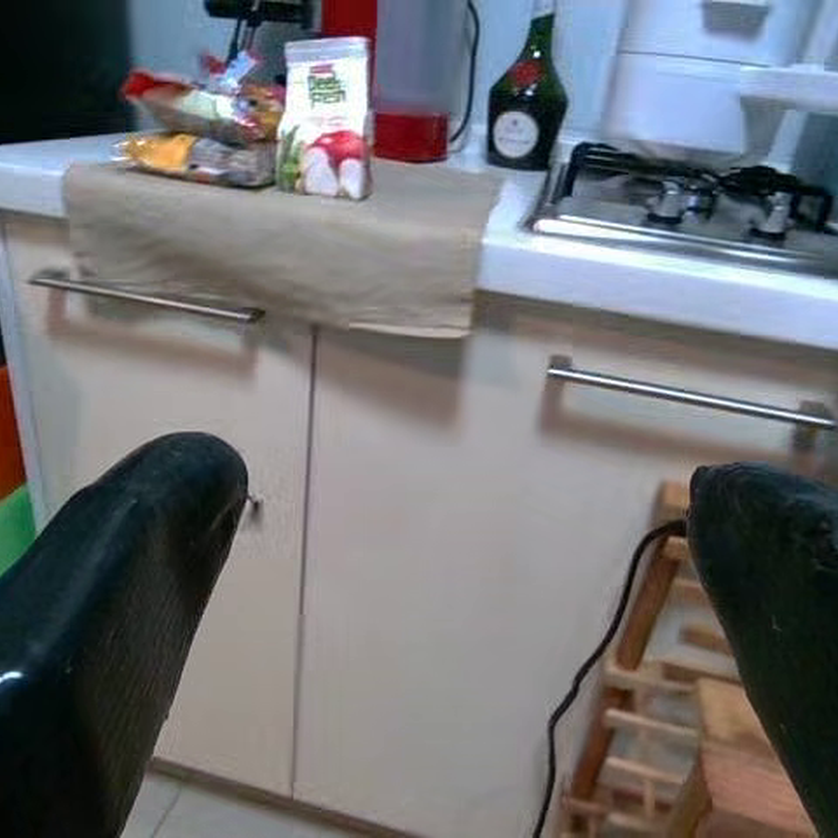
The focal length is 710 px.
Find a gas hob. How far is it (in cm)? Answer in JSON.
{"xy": [702, 208], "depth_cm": 60.1}
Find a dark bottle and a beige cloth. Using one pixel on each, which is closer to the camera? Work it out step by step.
Dark bottle: at (522, 107), depth ≈ 87.9 cm
Beige cloth: at (285, 236), depth ≈ 52.5 cm
Depths: 52.5 < 87.9
Answer: beige cloth
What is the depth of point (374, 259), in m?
0.518
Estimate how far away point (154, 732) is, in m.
0.080
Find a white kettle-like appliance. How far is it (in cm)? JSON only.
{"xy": [720, 72], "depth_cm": 72.2}
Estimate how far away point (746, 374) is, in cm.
49.6
